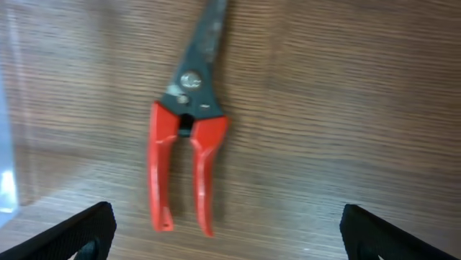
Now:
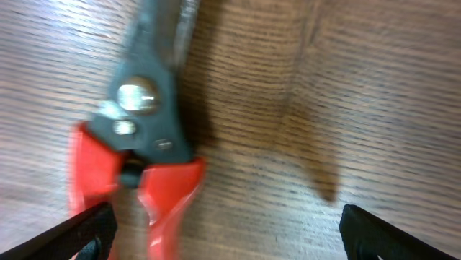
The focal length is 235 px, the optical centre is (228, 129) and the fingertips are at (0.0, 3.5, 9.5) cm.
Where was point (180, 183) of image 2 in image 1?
[214, 129]
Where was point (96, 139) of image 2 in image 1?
[165, 108]
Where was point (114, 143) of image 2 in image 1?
[176, 110]
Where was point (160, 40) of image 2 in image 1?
[202, 49]
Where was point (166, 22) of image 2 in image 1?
[206, 39]
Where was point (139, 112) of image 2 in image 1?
[192, 88]
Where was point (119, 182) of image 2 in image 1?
[178, 134]
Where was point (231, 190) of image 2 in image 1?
[241, 140]
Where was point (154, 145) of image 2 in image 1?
[199, 108]
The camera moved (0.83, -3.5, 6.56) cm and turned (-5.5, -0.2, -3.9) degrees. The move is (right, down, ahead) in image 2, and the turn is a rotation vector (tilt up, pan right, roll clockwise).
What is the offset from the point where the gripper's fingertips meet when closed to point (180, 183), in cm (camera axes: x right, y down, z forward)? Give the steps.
Same point in image 1: (214, 129)
Lens distortion: small
With the camera's turn undone = (214, 129) rotated by (5.5, 0.2, 3.9) degrees = (216, 105)
Shift in y = 105 - 183 = -78 px
Pixels from centre = 105 - 129 = -24 px
Depth = (focal length · move down - pixels from centre · move ahead) / shift = (235 · (-3.5) - (-24) · 6.56) / (-78) = (-822.5 - (-157.44)) / (-78) = -665.06 / (-78) = 8.5 cm
Right of the camera = (x - centre x) · depth / focal length = (180 - 228) · 8.5 / 235 = -1.7 cm
Down from the camera = (y - centre y) · depth / focal length = (183 - 129) · 8.5 / 235 = 2.0 cm
From the fingertips = (right, down, depth) - fingertips = (-1.7, 2.0, 8.5) - (0.0, 3.5, 9.5) = (-1.7, -1.5, -1.0) cm
Would closing now pinch that exact spot? maybe
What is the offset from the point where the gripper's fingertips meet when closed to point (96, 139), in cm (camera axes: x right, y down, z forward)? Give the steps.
Same point in image 1: (165, 108)
Lens distortion: small
With the camera's turn undone = (165, 108) rotated by (5.5, 0.2, 3.9) degrees = (167, 81)
Shift in x = 167 - 96 = 71 px
Pixels from centre = 167 - 228 = -61 px
Depth = (focal length · move right - pixels from centre · move ahead) / shift = (235 · 0.83 - (-61) · 6.56) / 71 = (195.05 - (-400.16)) / 71 = 595.21 / 71 = 8.4 cm
Right of the camera = (x - centre x) · depth / focal length = (96 - 228) · 8.4 / 235 = -4.7 cm
Down from the camera = (y - centre y) · depth / focal length = (139 - 129) · 8.4 / 235 = 0.4 cm
From the fingertips = (right, down, depth) - fingertips = (-4.7, 0.4, 8.4) - (0.0, 3.5, 9.5) = (-4.7, -3.1, -1.1) cm
Would closing now pinch that exact spot? no
